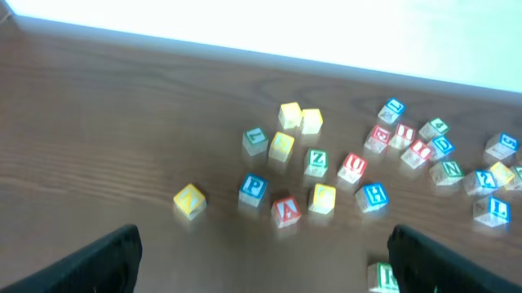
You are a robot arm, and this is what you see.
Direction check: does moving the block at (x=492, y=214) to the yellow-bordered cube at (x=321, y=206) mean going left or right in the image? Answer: left
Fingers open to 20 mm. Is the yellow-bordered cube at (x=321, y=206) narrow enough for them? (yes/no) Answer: No
